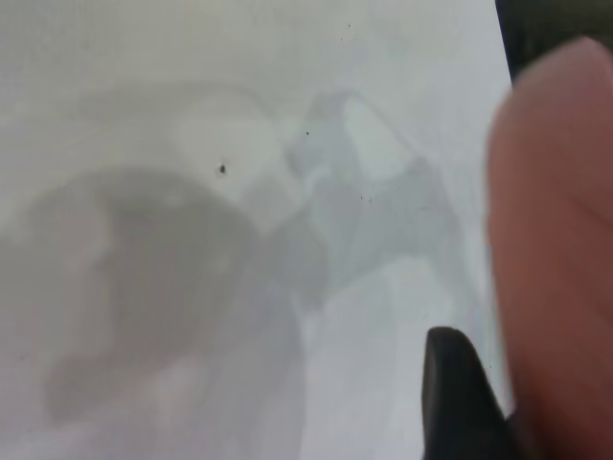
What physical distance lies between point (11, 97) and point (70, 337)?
0.095 metres

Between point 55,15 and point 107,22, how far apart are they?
0.021 meters

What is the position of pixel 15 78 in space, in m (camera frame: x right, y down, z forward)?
(-0.114, -0.061, 0.228)

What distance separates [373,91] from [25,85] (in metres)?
0.189

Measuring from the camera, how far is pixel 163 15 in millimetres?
266

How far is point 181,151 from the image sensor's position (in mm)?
267

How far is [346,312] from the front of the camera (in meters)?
0.322

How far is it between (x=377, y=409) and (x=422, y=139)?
167 millimetres

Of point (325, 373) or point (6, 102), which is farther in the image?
point (325, 373)

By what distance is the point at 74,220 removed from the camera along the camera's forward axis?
0.237 m

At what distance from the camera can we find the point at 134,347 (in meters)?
0.248

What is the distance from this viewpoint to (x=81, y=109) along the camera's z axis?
0.242 metres

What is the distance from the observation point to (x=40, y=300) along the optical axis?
8.97 inches

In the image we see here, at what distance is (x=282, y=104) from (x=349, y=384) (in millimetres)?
154

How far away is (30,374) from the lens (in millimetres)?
224

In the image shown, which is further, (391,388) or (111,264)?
(391,388)

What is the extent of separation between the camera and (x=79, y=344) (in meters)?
0.235

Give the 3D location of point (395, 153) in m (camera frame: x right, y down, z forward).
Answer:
(0.049, -0.050, 0.354)

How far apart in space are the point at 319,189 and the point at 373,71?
0.276 ft

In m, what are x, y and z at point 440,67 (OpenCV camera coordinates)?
(0.082, -0.111, 0.385)

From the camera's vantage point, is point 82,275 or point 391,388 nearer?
point 82,275
